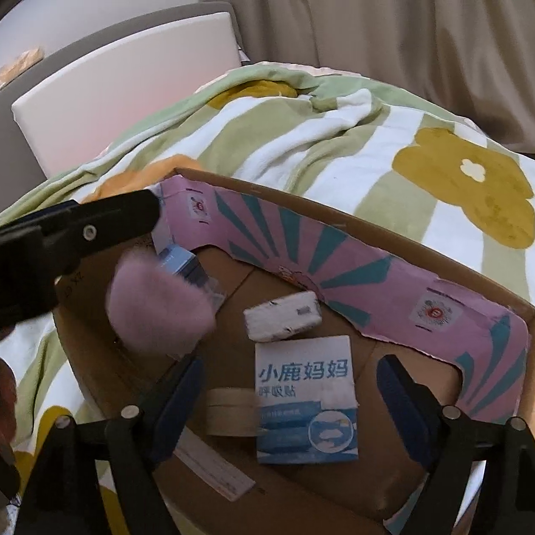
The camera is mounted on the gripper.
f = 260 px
> Which object has the greater depth, the small white pack seen at (284, 316) or the little blue box seen at (180, 263)?
the little blue box
> What's the as-the-crow-flies distance from the green striped blanket seen at (373, 140) to the small white pack seen at (284, 316)?
36.3 cm
> how far is the tan jar seen at (231, 412) from the little blue box seen at (180, 263) in real life
11.9 cm
> Distance of the tan jar seen at (231, 412) from the lens?
15.7 cm
